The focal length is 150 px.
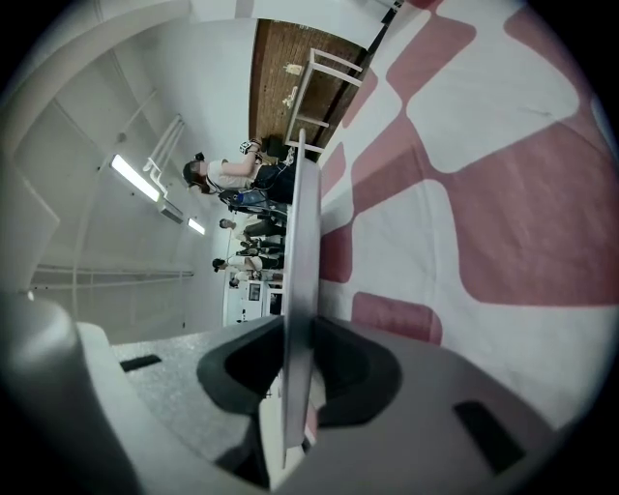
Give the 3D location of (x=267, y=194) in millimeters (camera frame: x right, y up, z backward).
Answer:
(-260, 391, -1032)

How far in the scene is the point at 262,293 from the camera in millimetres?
2118

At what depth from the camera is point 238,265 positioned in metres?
2.404

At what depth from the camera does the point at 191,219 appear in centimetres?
340.9

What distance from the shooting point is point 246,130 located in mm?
2311

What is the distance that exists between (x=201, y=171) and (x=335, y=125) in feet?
6.993

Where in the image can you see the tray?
(302, 271)

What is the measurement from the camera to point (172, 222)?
3.286 meters

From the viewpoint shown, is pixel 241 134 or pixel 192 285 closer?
pixel 241 134

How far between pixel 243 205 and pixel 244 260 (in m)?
1.610

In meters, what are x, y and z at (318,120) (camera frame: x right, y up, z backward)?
(0.292, 2.294, -2.136)

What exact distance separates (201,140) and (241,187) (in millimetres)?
2859

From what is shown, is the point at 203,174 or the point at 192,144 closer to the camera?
the point at 203,174

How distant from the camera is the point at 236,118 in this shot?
2.022 meters

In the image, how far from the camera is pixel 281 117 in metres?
2.150

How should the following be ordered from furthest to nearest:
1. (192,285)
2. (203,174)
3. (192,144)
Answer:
(192,285) > (192,144) > (203,174)

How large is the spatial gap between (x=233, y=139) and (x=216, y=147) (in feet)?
1.649

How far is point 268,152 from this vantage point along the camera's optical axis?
2757 mm
